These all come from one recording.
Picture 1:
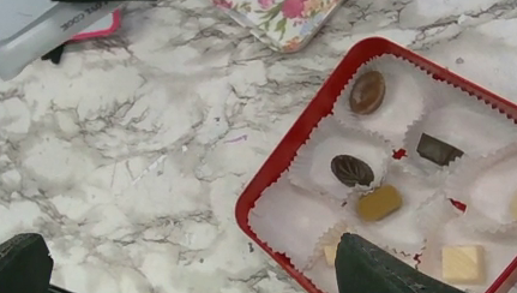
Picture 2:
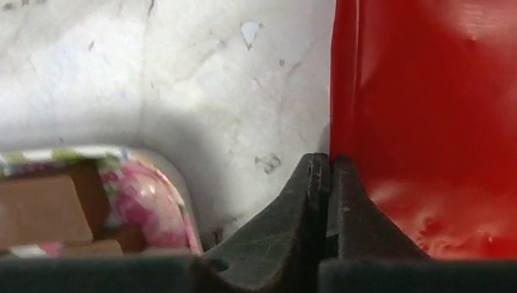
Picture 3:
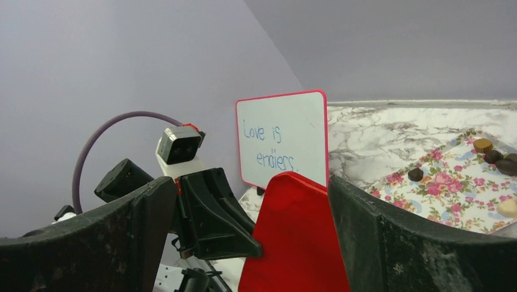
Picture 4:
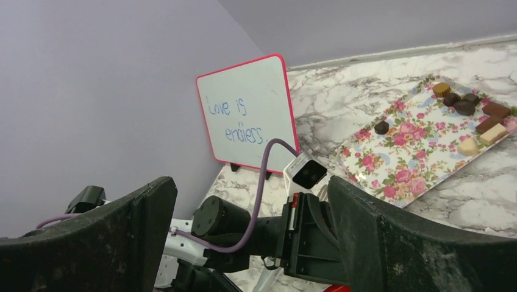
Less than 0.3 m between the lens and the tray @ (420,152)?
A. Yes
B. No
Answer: B
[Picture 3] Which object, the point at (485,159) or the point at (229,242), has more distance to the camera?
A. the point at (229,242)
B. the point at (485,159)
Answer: B
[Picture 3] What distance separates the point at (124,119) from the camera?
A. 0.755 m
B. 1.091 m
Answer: A
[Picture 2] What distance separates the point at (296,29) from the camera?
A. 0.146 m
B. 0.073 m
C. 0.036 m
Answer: A
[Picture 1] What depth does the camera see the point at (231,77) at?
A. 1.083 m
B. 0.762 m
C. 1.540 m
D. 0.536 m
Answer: D
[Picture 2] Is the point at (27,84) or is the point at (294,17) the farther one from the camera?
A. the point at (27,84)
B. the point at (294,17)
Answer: A
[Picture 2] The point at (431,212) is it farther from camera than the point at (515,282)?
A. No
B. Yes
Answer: B
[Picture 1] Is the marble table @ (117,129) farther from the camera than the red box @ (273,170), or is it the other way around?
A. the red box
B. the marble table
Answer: B
